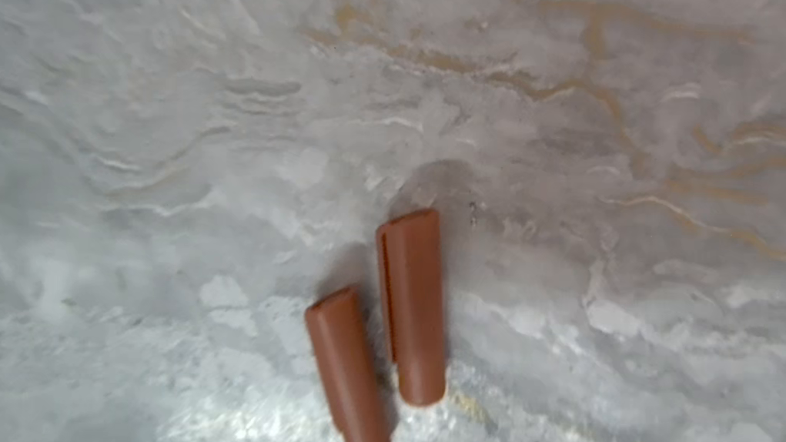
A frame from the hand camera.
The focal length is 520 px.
Query: Depth to the brown cap near <408, 241>, please.
Result: 10.8 cm
Query: width of the brown cap near <408, 241>?
Result: 1.4 cm
Query: How long does the brown cap near <408, 241> measure from end to end?
Result: 4.2 cm
